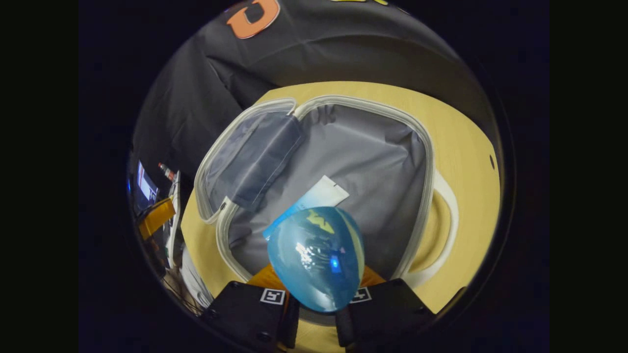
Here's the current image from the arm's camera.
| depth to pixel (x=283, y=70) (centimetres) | 44 |
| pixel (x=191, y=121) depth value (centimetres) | 57 |
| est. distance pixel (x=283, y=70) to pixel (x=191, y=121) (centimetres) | 54 |
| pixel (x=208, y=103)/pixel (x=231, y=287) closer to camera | pixel (x=231, y=287) |
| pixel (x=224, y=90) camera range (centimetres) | 48 |
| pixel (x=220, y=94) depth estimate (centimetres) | 49 |
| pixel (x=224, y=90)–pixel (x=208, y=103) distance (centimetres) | 11 |
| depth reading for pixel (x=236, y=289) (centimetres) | 6 |
